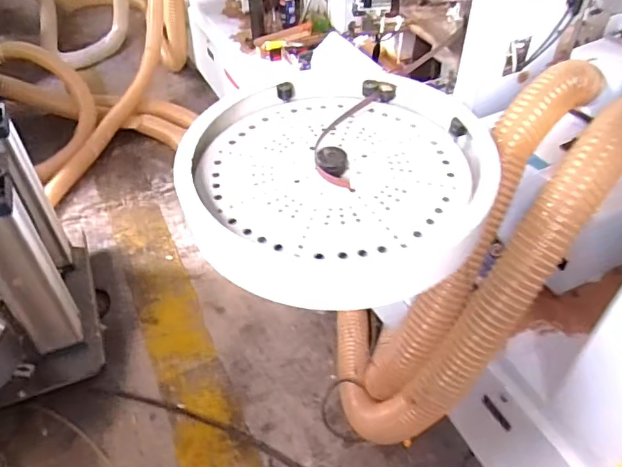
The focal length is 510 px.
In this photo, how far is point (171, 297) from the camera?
6.115 ft

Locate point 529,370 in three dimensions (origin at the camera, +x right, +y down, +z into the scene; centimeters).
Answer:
(46.2, 29.0, 106.9)

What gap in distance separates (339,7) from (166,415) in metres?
1.573

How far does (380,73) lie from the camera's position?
161.4cm

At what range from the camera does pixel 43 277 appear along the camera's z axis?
1.373 meters

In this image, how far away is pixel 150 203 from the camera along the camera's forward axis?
2223 millimetres

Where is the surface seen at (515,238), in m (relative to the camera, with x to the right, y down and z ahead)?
(0.420, 0.010, 1.040)

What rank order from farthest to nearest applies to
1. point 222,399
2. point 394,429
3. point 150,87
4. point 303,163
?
point 150,87 → point 222,399 → point 394,429 → point 303,163

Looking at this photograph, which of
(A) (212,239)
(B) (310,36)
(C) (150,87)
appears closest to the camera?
(A) (212,239)

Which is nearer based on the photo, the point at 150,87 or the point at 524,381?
the point at 524,381

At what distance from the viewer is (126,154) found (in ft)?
7.793

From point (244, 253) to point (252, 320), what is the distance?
85.9 centimetres

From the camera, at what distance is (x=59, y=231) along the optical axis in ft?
5.584

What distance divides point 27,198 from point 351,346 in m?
1.091

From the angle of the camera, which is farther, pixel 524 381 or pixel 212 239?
pixel 524 381

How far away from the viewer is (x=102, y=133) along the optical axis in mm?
2376

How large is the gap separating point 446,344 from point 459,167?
388 mm

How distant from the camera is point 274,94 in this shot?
3.981ft

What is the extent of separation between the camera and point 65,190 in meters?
2.216

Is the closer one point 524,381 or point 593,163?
point 593,163

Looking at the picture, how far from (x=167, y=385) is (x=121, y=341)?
0.216m

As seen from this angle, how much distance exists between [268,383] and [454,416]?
1.984ft

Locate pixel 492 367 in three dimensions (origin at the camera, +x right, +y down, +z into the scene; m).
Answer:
(0.407, 0.298, 1.131)
